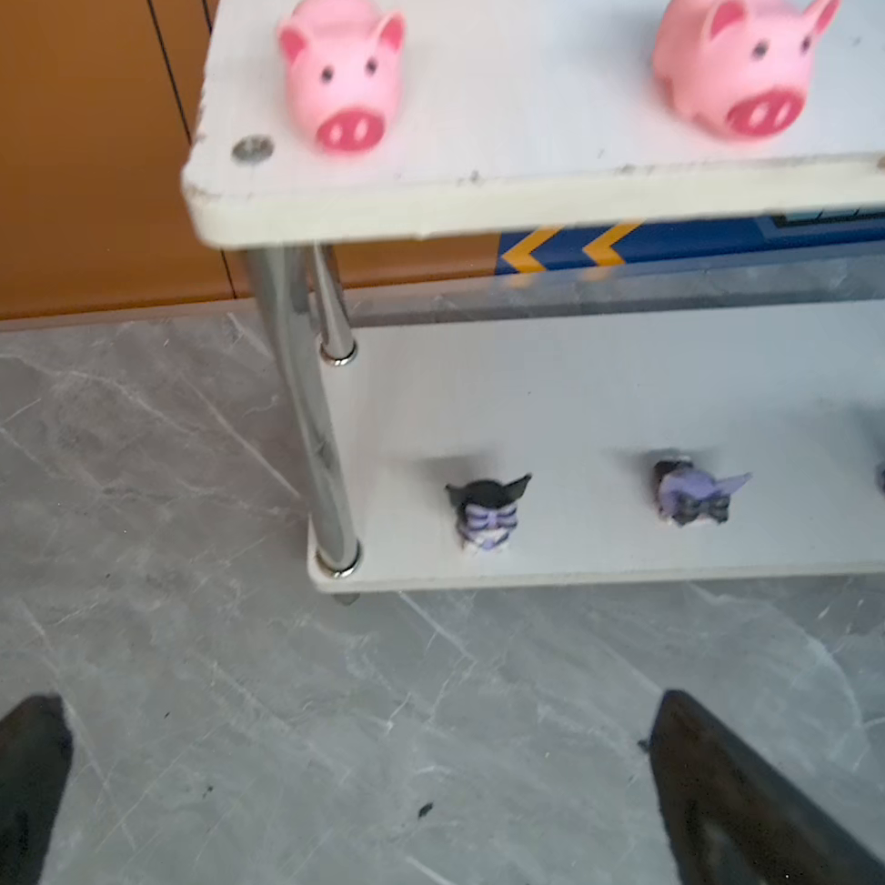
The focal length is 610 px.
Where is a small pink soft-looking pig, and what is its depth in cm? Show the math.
Location: (733, 55)
Endpoints: (660, 26), (810, 72)
Size in pixels = √((810 - 660)² + (72 - 26)²) = 157 px
Physical size ≈ 3.8 cm
Distance from the camera = focal length · physical size / size in pixels = 610 · 3.8 / 157 = 14.8 cm
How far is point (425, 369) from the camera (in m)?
0.478
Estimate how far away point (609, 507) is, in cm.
40.6
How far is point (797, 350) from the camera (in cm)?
46.5
